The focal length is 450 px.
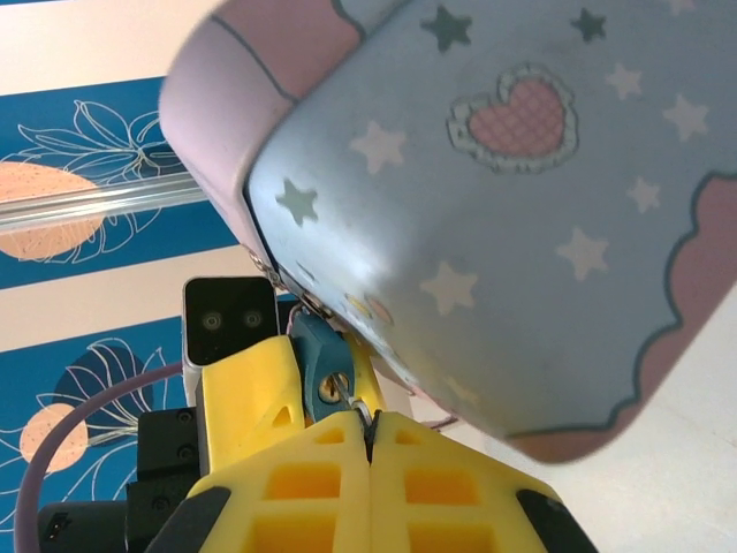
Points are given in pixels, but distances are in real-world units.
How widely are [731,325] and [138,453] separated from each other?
0.205 m

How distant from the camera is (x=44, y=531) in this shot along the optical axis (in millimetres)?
196

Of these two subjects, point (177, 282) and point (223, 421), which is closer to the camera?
point (223, 421)

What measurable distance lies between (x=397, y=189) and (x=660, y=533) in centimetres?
21.9

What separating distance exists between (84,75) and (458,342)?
66.3 cm

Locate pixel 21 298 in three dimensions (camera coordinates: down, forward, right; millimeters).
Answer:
(39, 771, -593)

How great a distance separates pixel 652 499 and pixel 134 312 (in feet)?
2.587

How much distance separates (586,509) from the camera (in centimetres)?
24.8

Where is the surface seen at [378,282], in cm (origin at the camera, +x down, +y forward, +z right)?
(0.1, 6.3, 0.2)

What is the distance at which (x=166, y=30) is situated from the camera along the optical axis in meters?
0.520

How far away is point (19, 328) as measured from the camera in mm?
758

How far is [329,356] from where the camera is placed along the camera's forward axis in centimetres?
11.3

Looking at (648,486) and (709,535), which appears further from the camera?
(648,486)

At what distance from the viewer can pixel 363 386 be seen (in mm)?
123

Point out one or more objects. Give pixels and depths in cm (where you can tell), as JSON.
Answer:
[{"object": "box", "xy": [518, 173]}, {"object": "key", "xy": [365, 410]}, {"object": "padlock", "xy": [320, 361], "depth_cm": 11.2}]

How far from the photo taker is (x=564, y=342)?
0.057 m

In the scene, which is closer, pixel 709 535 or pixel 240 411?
pixel 240 411

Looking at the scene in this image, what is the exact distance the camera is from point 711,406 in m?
0.155
